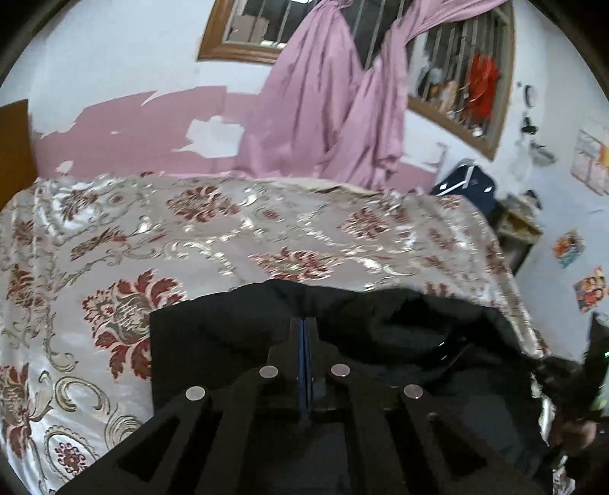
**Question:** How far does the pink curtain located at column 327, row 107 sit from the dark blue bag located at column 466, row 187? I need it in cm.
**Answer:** 82.9 cm

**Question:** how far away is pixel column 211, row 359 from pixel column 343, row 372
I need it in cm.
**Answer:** 14.2 cm

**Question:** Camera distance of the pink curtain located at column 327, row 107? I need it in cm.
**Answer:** 71.5 cm

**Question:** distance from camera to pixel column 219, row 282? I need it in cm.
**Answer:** 32.1 cm

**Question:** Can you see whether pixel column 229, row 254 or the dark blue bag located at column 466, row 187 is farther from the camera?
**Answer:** The dark blue bag located at column 466, row 187

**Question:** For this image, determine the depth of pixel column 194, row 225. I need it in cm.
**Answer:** 46.3 cm

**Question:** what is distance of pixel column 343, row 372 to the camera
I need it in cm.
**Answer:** 7.5 cm

